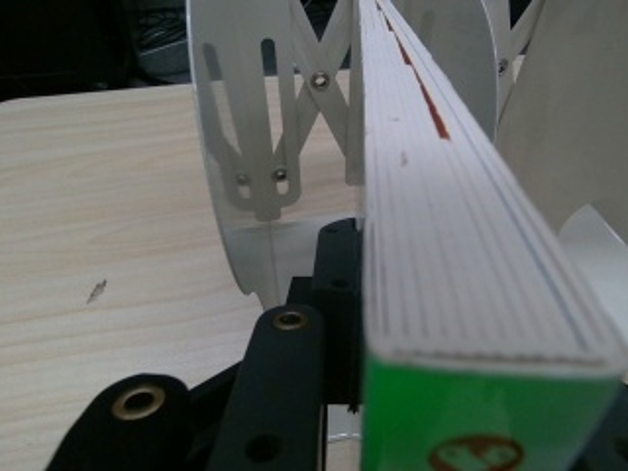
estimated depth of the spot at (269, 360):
68 millimeters.
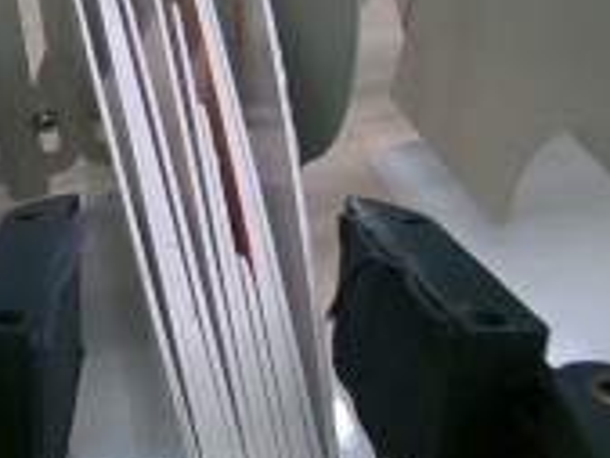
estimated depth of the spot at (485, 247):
300 millimeters.
